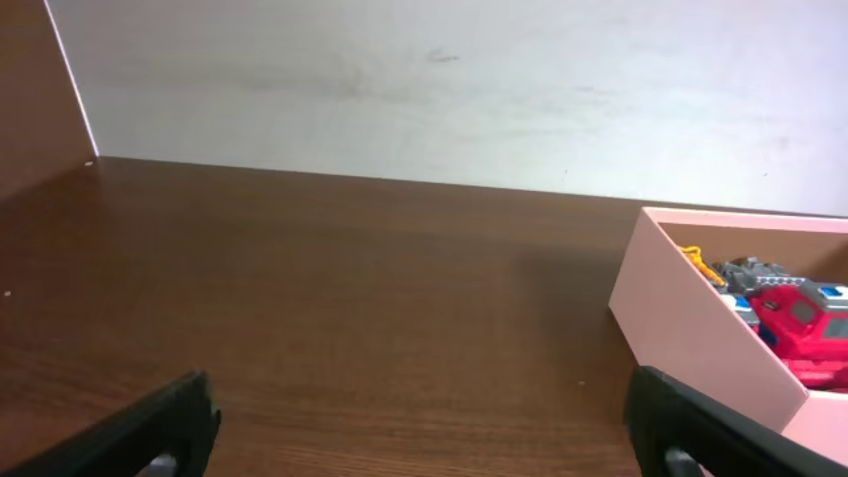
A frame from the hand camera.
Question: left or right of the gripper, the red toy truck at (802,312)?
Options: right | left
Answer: right

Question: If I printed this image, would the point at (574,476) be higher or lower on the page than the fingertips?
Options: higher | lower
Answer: lower

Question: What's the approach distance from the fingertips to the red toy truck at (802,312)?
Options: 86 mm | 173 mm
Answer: 173 mm

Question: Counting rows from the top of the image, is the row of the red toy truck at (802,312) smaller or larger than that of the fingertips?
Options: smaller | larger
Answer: smaller

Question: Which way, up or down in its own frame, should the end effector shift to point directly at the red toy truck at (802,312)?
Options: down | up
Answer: down

